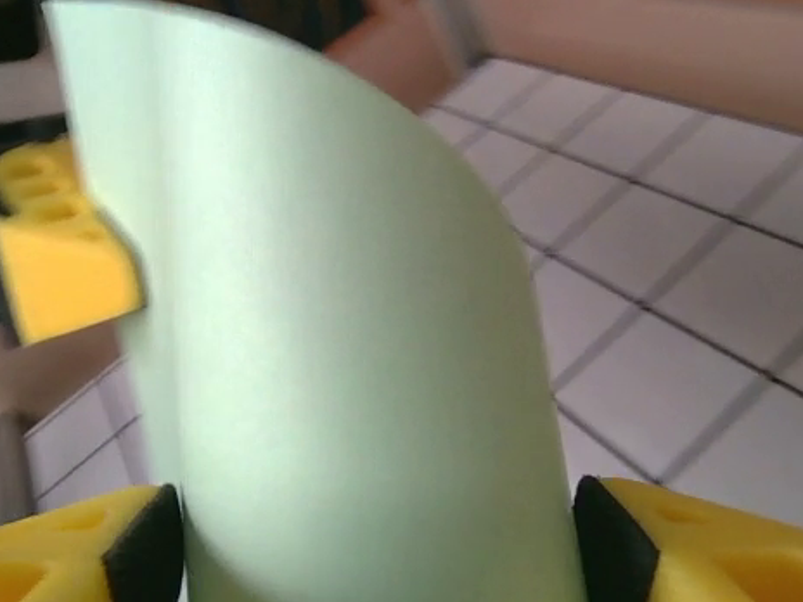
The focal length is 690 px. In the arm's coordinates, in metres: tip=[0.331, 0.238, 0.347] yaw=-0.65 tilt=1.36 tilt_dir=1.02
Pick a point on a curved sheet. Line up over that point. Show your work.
Curved sheet: pixel (329, 364)
Where the gripper would land: (378, 519)
Error right in the image ~ 0.009 m, ignoring height (the point only appears left of the landing spot because of the viewpoint)
Error up in the image ~ 0.000 m
Image right, in the arm's axes = (cos(yaw), sin(yaw)) = (cos(-0.65), sin(-0.65)) = (0.796, -0.605)
Image up, in the arm's axes = (-sin(yaw), cos(yaw)) = (0.605, 0.796)
Move = error right * image right + error up * image up = 0.009 * (0.796, -0.605) + 0.000 * (0.605, 0.796) = (0.007, -0.005) m
New position = tip + move = (0.331, 0.238) + (0.007, -0.005) = (0.338, 0.233) m
Distance to move = sqrt(0.007**2 + (-0.005)**2) = 0.009 m
Lined up already (within 0.02 m)? 0.009 < 0.02, so yes
